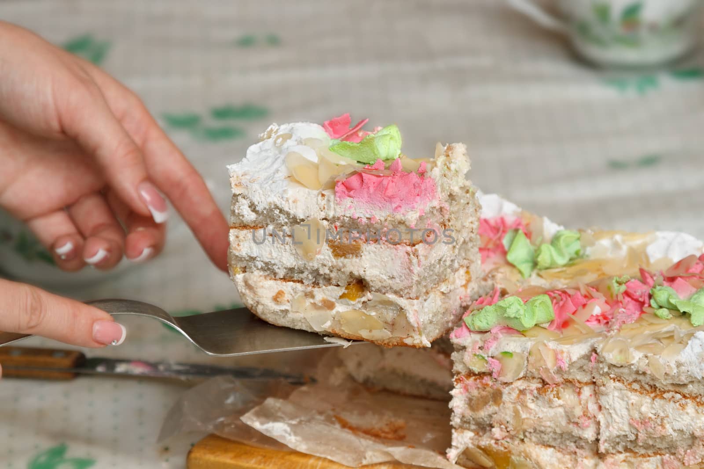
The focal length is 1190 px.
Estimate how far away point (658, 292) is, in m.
0.396
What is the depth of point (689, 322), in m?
0.386
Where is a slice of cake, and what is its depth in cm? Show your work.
Location: (353, 233)
Opposite edges: (233, 194), (478, 273)
Size in the image = √((478 - 233)² + (273 - 194)²) = 257 px
Physical size ≈ 8.5 cm
Distance from the camera = focal length × physical size / size in the image = 1190 × 8.5 / 257 = 39.4 cm
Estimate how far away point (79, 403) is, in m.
0.471
